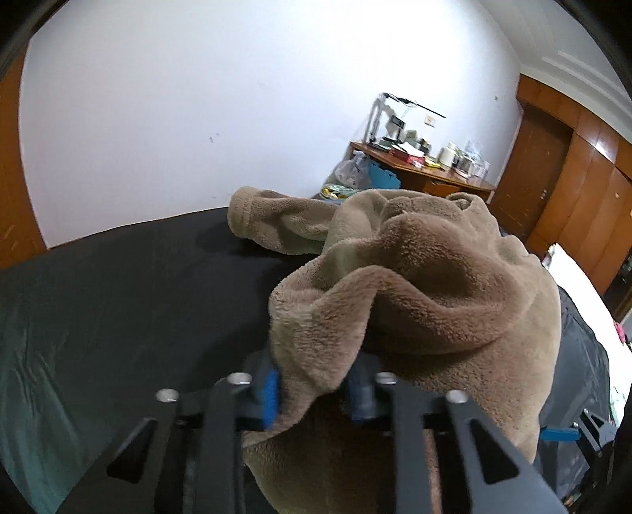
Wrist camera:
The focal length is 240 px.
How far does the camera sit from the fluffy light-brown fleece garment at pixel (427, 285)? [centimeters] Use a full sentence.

The fluffy light-brown fleece garment at pixel (427, 285) lies at roughly 10.3 cm from the camera.

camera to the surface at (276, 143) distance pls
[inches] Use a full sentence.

The surface at (276, 143) appears at a camera distance of 48.5 in.

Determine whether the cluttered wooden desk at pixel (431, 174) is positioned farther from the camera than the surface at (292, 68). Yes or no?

Yes

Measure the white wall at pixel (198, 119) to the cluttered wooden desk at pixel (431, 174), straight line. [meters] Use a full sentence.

The Euclidean distance from the white wall at pixel (198, 119) to the cluttered wooden desk at pixel (431, 174) measures 1.368 m.

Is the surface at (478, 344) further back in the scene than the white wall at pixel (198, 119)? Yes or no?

No

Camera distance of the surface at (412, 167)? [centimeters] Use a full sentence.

The surface at (412, 167) has a depth from the camera of 127.5 cm.

